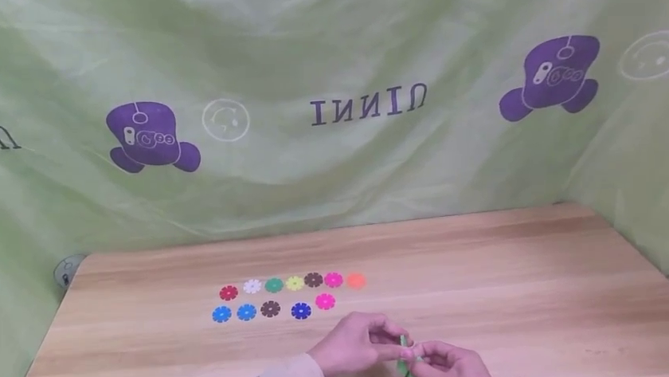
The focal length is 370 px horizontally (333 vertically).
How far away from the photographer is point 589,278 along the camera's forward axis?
64.8 centimetres

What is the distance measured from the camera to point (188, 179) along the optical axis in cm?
59.1

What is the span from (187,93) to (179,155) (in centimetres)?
10.5

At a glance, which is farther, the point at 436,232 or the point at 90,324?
the point at 436,232

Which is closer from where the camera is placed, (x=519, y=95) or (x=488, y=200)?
(x=519, y=95)

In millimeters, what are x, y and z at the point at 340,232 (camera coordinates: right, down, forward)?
(11, 97, 749)

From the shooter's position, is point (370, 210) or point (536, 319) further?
point (370, 210)

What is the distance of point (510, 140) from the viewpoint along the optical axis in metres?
0.69

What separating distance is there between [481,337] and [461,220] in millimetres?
274

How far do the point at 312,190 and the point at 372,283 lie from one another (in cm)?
20.9

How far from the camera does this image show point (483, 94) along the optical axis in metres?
0.64

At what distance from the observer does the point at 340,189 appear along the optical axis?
27.25 inches

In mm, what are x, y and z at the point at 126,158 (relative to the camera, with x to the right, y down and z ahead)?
(-325, -54, 545)

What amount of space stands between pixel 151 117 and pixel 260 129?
0.532ft

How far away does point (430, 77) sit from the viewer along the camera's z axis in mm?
594

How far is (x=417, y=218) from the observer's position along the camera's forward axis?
77.5 cm

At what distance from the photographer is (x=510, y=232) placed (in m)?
0.74

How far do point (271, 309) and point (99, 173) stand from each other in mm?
379

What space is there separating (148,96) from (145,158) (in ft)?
0.36

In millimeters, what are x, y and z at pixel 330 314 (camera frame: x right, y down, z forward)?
(-6, 226, 592)

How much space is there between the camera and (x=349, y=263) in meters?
0.68
